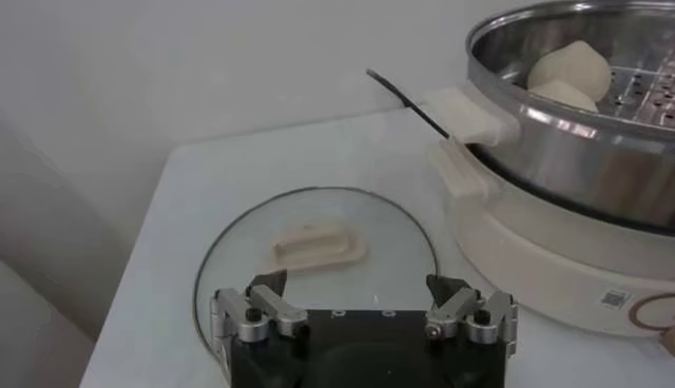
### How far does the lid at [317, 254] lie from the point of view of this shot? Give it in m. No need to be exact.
0.39 m or so.

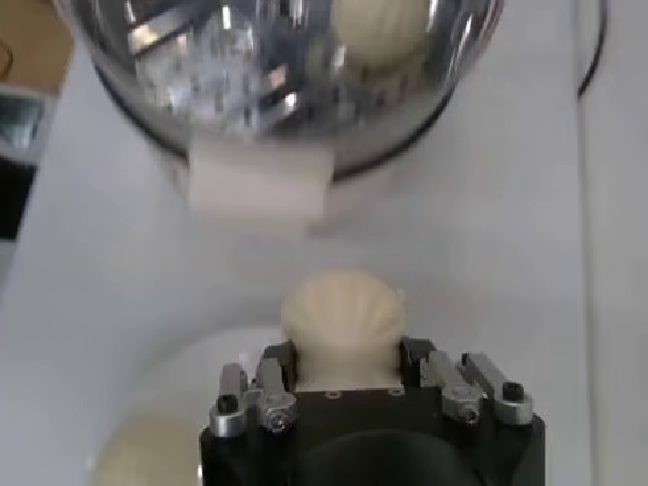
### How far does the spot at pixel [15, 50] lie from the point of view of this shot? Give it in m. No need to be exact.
1.30 m or so.

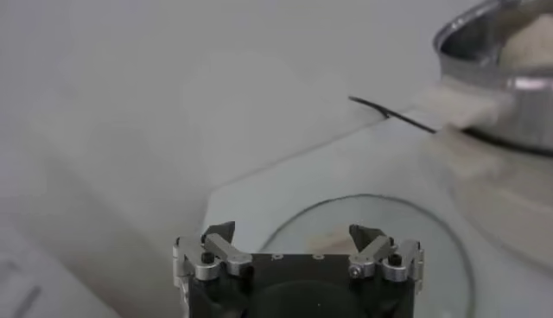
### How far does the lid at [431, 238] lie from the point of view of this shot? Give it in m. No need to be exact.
0.36 m or so.

